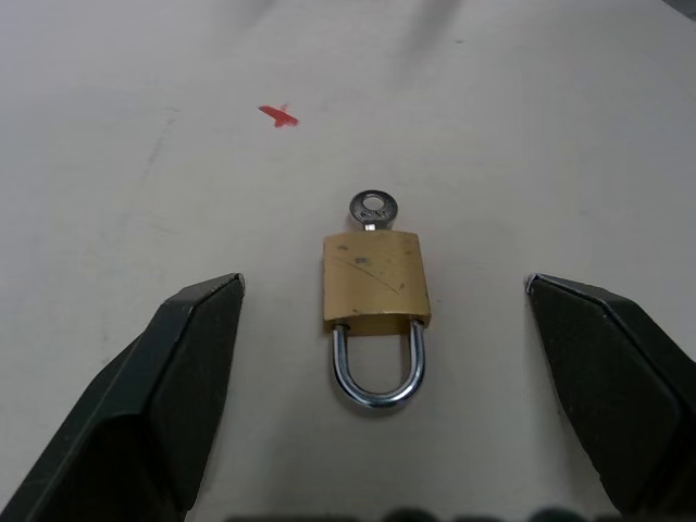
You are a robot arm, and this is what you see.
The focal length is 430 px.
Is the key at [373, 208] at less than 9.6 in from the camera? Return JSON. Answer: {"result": true}
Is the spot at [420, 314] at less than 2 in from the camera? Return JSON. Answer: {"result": false}
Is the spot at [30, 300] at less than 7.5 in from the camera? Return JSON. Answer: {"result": true}
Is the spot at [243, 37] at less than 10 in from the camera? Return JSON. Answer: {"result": true}
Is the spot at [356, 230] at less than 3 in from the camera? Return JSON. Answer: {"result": false}
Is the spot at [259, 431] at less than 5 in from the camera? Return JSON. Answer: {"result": true}
